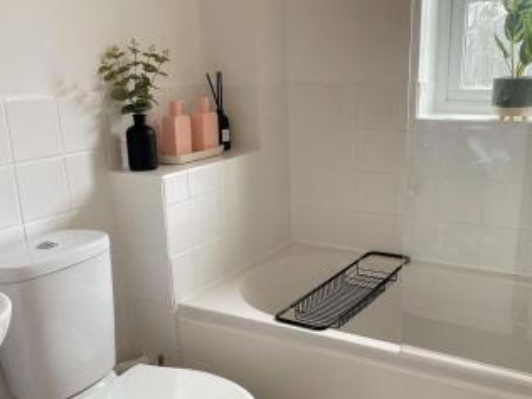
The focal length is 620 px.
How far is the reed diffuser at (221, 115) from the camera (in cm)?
236.7
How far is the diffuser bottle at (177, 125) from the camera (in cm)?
208.0
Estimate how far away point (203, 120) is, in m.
2.211
